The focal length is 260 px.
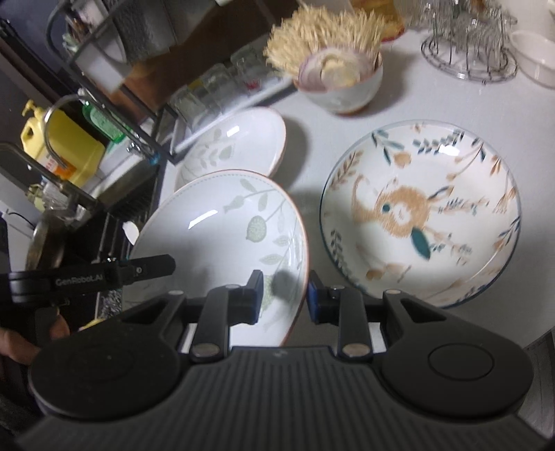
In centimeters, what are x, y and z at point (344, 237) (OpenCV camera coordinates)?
(5.7, 2.2, 22.8)

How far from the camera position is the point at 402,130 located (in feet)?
0.78

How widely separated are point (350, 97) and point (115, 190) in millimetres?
621

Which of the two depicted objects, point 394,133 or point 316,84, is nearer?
point 394,133

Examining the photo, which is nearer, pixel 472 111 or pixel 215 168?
pixel 472 111

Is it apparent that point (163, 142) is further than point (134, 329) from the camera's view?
Yes

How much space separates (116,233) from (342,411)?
70.1cm

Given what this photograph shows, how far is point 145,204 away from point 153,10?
45.2 cm

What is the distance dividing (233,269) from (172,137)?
15.94 inches

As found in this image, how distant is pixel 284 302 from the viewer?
14.3 centimetres

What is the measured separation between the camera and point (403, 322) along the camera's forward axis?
64mm

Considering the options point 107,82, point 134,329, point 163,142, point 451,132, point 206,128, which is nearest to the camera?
point 134,329

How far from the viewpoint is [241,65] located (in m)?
0.39

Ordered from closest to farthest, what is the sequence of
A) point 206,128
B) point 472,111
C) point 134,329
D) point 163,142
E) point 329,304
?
point 134,329 → point 329,304 → point 472,111 → point 206,128 → point 163,142

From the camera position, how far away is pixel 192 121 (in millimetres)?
479

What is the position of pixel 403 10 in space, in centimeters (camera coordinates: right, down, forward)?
(23.4, -38.6, 33.4)

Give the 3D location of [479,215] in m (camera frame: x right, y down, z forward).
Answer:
(0.178, 0.003, 0.179)

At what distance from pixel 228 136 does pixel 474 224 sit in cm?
35.8

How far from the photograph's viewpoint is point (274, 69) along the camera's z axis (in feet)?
1.37

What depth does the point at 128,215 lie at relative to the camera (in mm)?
594

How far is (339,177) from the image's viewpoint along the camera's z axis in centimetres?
24.7

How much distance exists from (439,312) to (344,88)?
0.25 m

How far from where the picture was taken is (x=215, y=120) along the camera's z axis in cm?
42.7
